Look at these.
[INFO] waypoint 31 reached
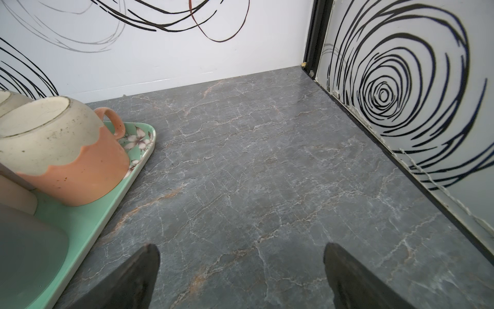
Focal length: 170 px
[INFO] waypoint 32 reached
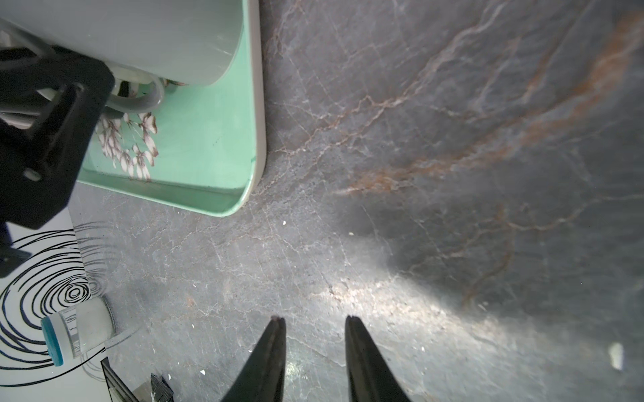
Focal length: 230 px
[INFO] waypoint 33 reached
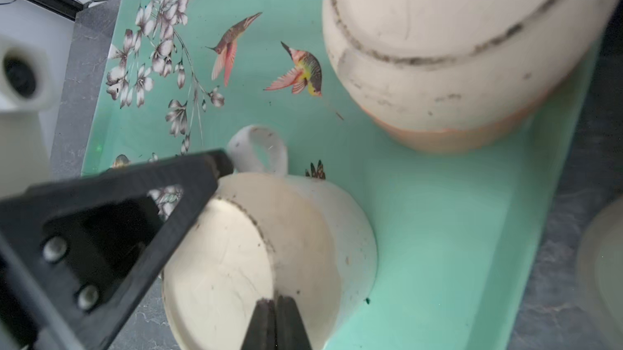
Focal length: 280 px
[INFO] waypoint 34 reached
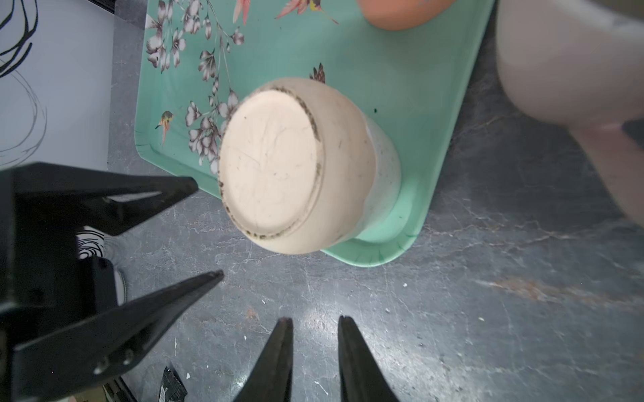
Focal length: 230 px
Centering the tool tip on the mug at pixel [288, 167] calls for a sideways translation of 13 mm left.
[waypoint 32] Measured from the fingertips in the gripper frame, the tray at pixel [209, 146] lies 81 mm left, 46 mm up and 104 mm forward.
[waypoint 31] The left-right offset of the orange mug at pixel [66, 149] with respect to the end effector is 180 mm left.
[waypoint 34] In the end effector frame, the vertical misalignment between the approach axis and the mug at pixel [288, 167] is 56 mm up.
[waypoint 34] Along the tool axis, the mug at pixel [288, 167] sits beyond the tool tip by 32 mm.
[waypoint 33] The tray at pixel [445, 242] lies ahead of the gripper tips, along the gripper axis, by 53 mm.
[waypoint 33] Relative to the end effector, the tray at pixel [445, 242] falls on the right.
